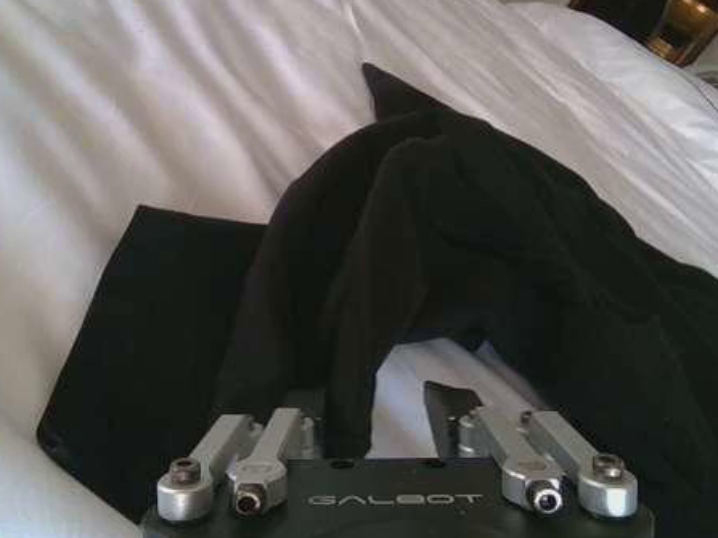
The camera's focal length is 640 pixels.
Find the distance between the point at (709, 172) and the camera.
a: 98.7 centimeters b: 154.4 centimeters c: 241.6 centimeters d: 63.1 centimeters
a
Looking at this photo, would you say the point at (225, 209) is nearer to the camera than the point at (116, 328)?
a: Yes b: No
b
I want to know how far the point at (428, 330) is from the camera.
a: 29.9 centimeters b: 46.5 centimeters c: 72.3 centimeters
a
